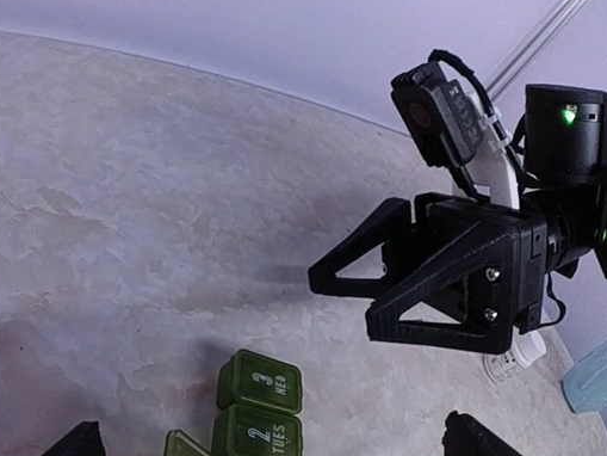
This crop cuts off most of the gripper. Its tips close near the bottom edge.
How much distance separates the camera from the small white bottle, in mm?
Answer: About 335 millimetres
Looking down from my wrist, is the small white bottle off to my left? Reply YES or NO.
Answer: NO
